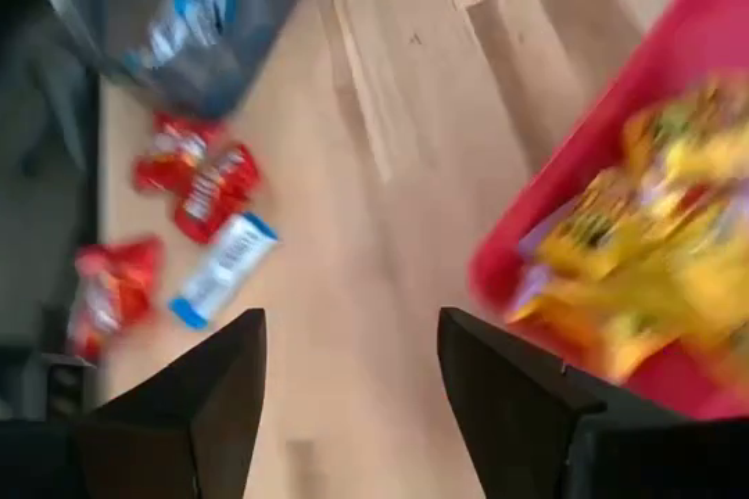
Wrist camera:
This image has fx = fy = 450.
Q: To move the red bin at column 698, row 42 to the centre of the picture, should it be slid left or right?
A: Left.
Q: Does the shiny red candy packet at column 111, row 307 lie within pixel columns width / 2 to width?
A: No.
